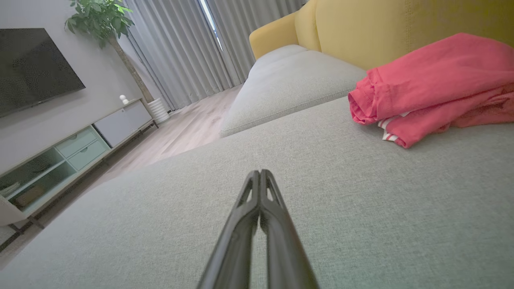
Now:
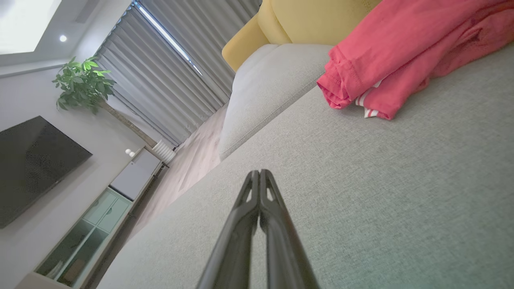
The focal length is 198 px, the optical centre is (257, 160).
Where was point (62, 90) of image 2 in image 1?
[76, 12]
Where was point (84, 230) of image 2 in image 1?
[53, 159]
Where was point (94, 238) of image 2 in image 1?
[60, 171]
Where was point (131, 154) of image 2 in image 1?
[125, 101]
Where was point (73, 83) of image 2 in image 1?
[90, 8]
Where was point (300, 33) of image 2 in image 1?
[333, 45]
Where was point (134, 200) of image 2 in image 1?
[113, 147]
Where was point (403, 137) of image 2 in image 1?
[414, 166]
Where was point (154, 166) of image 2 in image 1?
[144, 122]
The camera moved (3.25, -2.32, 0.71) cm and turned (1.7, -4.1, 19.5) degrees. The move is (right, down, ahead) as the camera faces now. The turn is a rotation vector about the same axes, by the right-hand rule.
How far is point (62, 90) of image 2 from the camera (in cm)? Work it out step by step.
Match in image 1: (76, 12)
Lens distortion: too large to triangulate
Depth by eye ≈ 263.2 cm
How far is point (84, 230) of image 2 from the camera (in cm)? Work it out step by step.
Match in image 1: (53, 159)
Lens distortion: too large to triangulate
Depth by eye ≈ 175.6 cm
